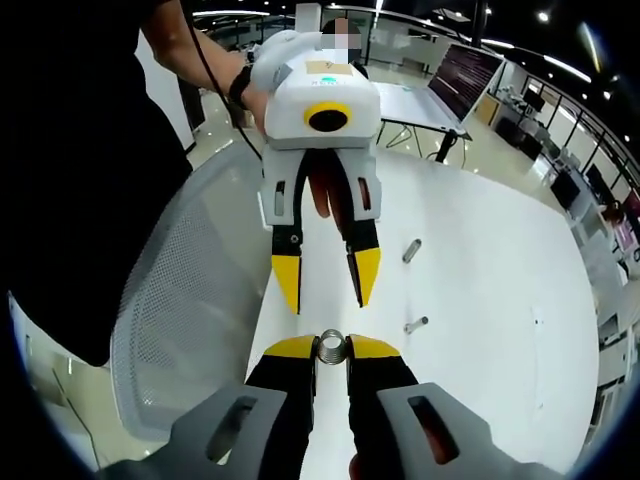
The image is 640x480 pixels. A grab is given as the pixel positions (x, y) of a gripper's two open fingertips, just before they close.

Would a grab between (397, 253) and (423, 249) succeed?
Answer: Yes

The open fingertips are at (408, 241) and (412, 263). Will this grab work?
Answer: Yes

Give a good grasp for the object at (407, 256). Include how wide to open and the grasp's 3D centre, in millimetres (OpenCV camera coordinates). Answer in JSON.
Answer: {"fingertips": [[397, 248], [423, 255]], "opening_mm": 48, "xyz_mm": [138, 13, 336]}

